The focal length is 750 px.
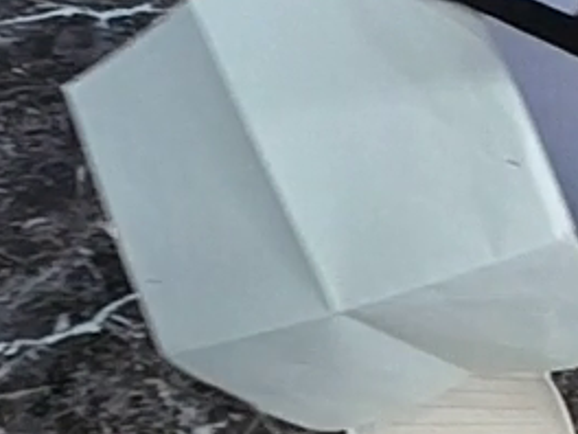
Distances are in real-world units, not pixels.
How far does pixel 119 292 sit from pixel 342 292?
203mm

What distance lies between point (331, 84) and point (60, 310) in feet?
0.74

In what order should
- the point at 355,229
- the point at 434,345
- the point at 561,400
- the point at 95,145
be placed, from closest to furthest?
the point at 355,229 → the point at 434,345 → the point at 95,145 → the point at 561,400

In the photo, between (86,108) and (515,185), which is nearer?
(515,185)

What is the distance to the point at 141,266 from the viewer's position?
1.016 feet

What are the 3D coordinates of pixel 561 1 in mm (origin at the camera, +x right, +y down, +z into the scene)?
(257, -203, 658)

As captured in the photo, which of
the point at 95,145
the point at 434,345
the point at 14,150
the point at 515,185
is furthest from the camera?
the point at 14,150

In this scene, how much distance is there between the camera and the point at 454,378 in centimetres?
30.7

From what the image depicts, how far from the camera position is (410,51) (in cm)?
23.9

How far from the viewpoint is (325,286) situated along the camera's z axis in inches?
10.29

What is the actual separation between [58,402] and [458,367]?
0.20m

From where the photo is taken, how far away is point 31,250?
41.5cm

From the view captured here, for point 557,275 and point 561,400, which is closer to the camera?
point 557,275

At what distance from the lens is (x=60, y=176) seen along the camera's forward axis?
1.498 feet

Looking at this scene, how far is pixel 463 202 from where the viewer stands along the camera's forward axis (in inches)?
9.39

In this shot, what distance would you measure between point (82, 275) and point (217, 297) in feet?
0.52

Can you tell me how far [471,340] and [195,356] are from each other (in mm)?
111

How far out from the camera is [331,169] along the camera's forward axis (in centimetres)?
25.5

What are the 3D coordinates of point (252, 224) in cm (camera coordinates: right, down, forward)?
(-1.3, 0.3, 27.4)

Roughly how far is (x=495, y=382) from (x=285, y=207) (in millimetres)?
297

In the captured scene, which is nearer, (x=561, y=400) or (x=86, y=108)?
(x=86, y=108)

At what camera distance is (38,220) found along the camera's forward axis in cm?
43.0

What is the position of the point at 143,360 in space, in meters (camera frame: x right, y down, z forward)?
(-0.080, 0.079, 0.404)
